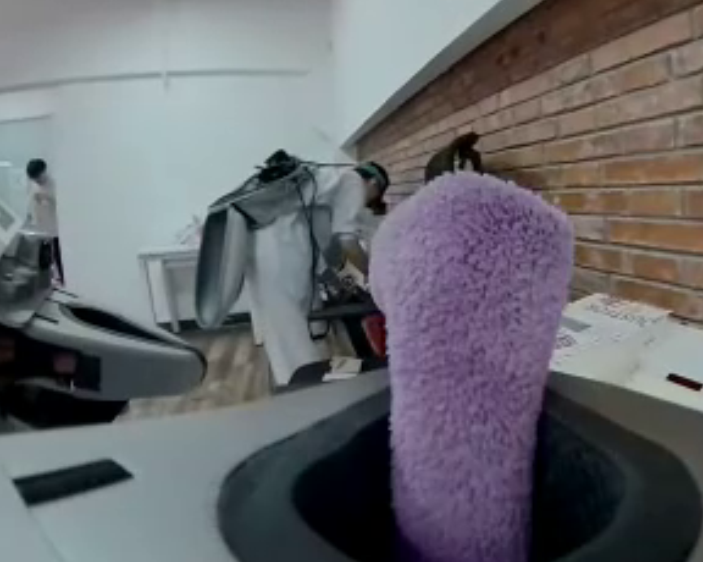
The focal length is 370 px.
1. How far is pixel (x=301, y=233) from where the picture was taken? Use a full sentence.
Pixel (x=301, y=233) sits 1.49 metres from the camera.
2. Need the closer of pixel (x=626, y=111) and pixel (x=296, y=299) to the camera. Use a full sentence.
Between pixel (x=626, y=111) and pixel (x=296, y=299), the one that comes first in depth is pixel (x=626, y=111).
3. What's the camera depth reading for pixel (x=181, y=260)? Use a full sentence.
The picture puts pixel (x=181, y=260) at a depth of 3.16 metres.
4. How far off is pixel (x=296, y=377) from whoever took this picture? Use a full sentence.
Seen from the camera, pixel (x=296, y=377) lies at a depth of 1.31 metres.
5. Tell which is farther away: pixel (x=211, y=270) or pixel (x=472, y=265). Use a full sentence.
Checking pixel (x=211, y=270) against pixel (x=472, y=265), the farther from the camera turns out to be pixel (x=211, y=270).
